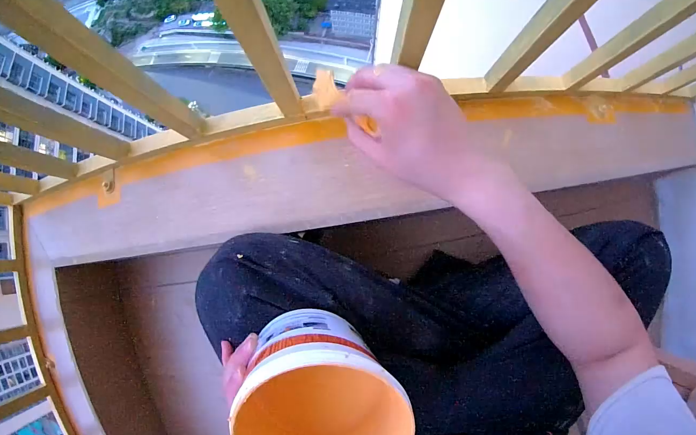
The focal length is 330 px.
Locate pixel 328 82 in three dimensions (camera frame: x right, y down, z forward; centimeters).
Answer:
(-2.3, -13.9, 32.4)

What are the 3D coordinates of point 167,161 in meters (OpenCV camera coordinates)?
(-0.236, -0.070, 0.379)

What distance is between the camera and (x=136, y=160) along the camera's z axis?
37.5cm

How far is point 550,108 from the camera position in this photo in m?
0.36

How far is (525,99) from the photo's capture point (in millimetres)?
361

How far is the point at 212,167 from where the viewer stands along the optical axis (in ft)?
1.25

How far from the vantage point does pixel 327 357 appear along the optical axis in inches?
7.04

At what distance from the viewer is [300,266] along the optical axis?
12.68 inches

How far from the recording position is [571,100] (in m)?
0.36

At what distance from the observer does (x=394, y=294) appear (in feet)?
1.28

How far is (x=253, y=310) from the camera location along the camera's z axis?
287mm
